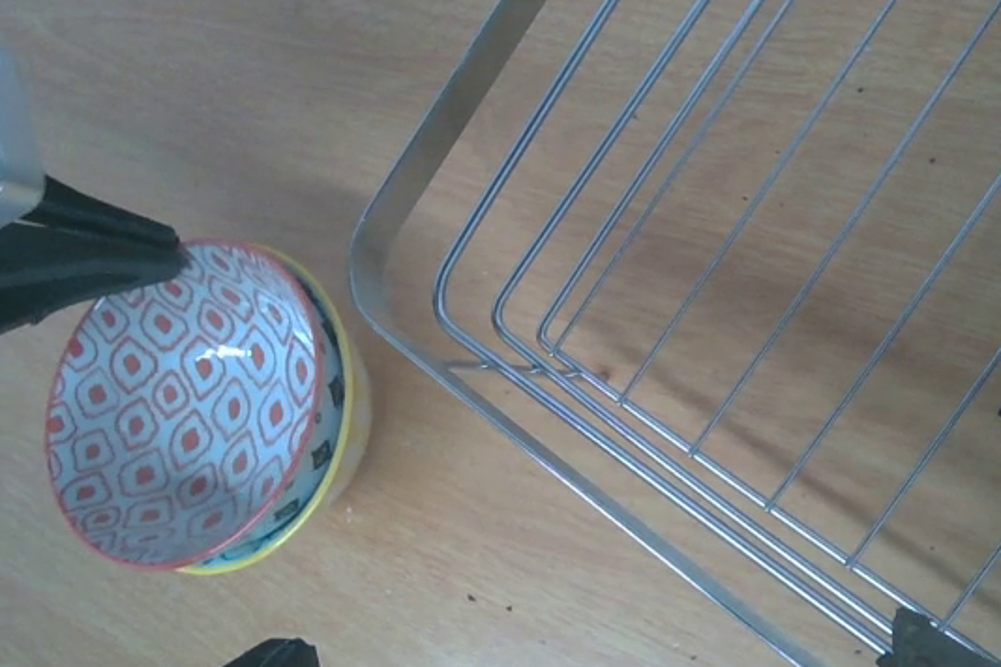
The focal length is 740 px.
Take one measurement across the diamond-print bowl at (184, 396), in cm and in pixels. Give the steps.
Physical size ≈ 11.5 cm
Opposite edges: (147, 566), (221, 245)
Apparent size = √((221 - 147)² + (566 - 245)²) = 329 px
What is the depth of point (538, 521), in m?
0.280
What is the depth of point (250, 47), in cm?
35.9
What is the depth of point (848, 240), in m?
0.257
